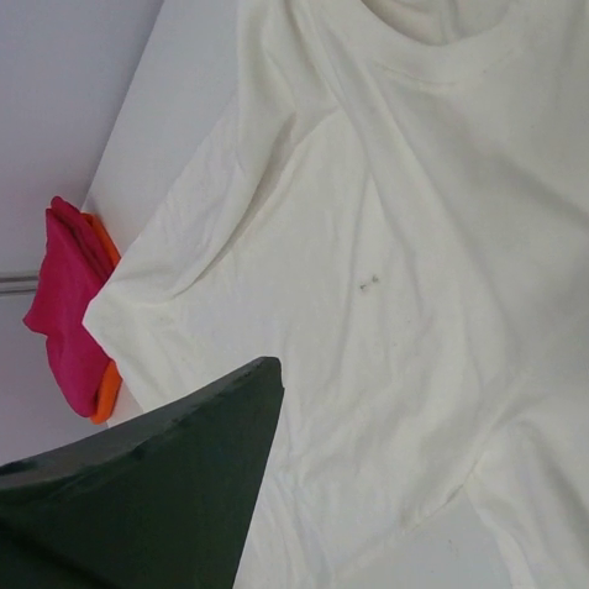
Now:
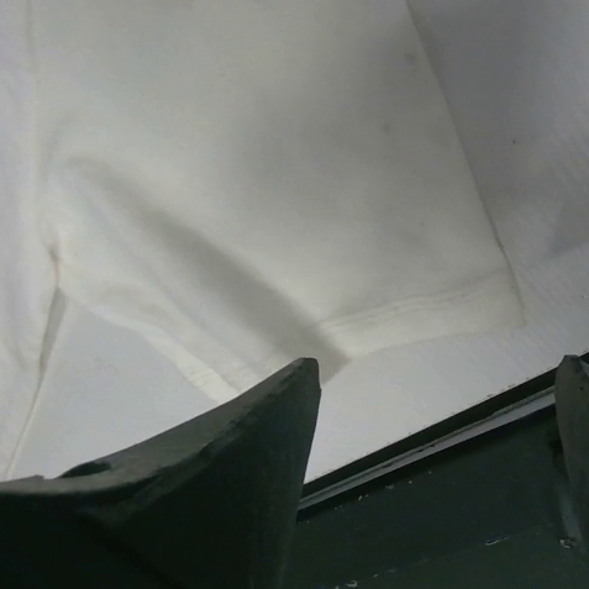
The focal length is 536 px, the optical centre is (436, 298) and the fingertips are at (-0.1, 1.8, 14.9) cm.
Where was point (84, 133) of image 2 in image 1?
[538, 411]
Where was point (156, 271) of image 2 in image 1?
[536, 503]
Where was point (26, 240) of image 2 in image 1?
[469, 453]
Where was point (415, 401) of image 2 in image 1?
out of view
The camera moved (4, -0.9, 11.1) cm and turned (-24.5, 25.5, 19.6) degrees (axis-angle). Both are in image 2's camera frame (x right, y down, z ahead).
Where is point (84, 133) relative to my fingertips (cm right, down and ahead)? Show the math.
Same point in image 1: (538, 411)
Lens distortion: small
With the camera's turn undone = (538, 411) rotated by (24.5, -25.5, -19.6) degrees = (288, 180)
Parallax in x = 288 - 84 = 204 px
Pixels from centre = 288 - 436 = -148 px
Depth = (focal length * move right - pixels from centre * move ahead) / parallax = (536 * 4 - (-148) * 11.1) / 204 = (2144 - (-1642.8)) / 204 = 3786.8 / 204 = 18.6 cm
Right of the camera = (x - centre x) * depth / focal length = (84 - 436) * 18.6 / 536 = -12.2 cm
Down from the camera = (y - centre y) * depth / focal length = (133 - 298) * 18.6 / 536 = -5.7 cm
Offset = (right, down, depth) - fingertips = (-12.2, -5.7, 18.6) - (-0.1, 1.8, 14.9) = (-12.1, -7.5, 3.7) cm
Is that point where the fingertips would close? no
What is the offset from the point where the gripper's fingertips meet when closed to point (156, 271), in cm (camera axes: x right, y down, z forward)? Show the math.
Same point in image 1: (536, 503)
Lens distortion: small
With the camera's turn undone = (536, 503) rotated by (24.5, -25.5, -19.6) degrees = (317, 263)
Parallax in x = 317 - 156 = 161 px
Pixels from centre = 317 - 436 = -119 px
Depth = (focal length * move right - pixels from centre * move ahead) / parallax = (536 * 4 - (-119) * 11.1) / 161 = (2144 - (-1320.9)) / 161 = 3464.9 / 161 = 21.5 cm
Right of the camera = (x - centre x) * depth / focal length = (156 - 436) * 21.5 / 536 = -11.2 cm
Down from the camera = (y - centre y) * depth / focal length = (271 - 298) * 21.5 / 536 = -1.1 cm
Offset = (right, down, depth) - fingertips = (-11.2, -1.1, 21.5) - (-0.1, 1.8, 14.9) = (-11.1, -2.9, 6.6) cm
Is that point where the fingertips would close? no
